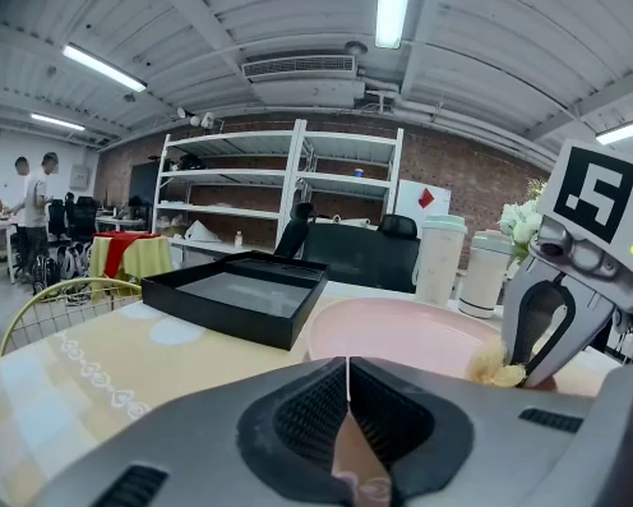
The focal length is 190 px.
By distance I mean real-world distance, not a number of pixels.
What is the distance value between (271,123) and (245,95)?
0.589 m

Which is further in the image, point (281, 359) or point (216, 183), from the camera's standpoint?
point (216, 183)

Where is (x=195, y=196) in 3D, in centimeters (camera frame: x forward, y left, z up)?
(281.7, 190.1, 90.2)

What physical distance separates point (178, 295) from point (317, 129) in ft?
9.080

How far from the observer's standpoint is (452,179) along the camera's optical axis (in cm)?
202.2

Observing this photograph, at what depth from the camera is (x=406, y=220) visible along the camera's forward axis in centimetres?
148.9

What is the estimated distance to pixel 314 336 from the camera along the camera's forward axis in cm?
17.0

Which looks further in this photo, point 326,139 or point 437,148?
point 437,148

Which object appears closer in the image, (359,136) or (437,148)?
(359,136)

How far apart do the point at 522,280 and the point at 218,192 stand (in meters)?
3.202

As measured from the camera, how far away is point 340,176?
1.741 meters

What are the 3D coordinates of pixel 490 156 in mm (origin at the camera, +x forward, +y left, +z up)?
(1847, -2295, 1380)

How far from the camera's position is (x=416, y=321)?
25.2 centimetres

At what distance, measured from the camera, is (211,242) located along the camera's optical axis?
7.702ft

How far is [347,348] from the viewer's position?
187 millimetres

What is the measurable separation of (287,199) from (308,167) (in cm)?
77.2

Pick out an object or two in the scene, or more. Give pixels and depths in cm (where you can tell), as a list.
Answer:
- yellow mesh sponge [497, 373]
- round pink plate [397, 328]: 23.7 cm

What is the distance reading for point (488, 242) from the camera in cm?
29.6
